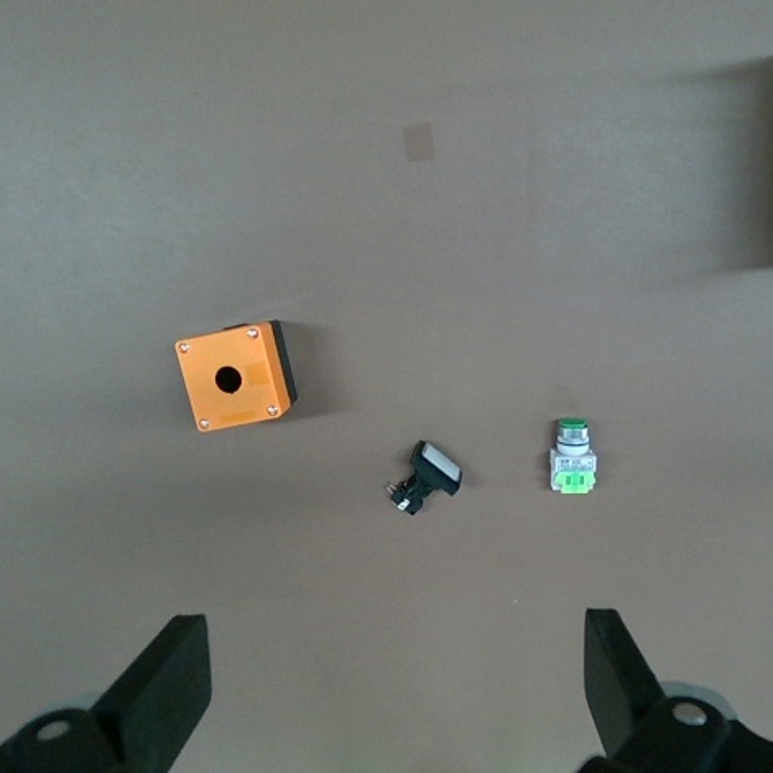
Measured from the fingertips, the orange box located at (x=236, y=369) is 38.8 cm away.
